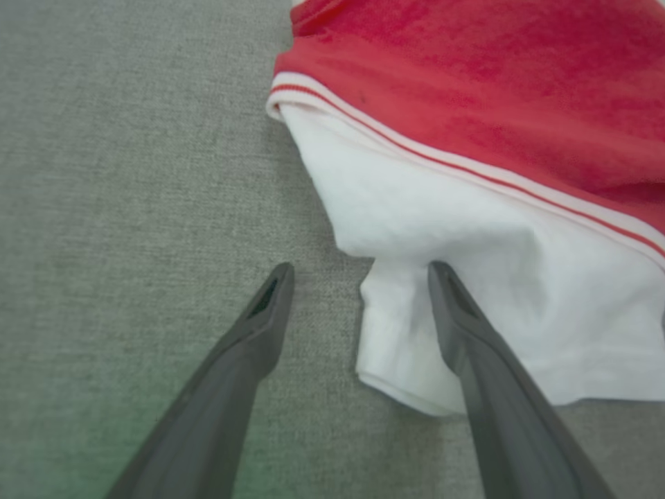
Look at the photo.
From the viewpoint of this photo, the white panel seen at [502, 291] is 95 mm away.
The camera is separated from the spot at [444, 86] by 133 mm.
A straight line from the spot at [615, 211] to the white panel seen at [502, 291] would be 68 mm long.
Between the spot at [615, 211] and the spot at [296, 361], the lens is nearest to the spot at [296, 361].
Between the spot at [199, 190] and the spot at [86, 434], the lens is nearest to the spot at [86, 434].
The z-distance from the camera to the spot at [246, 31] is 143 mm.
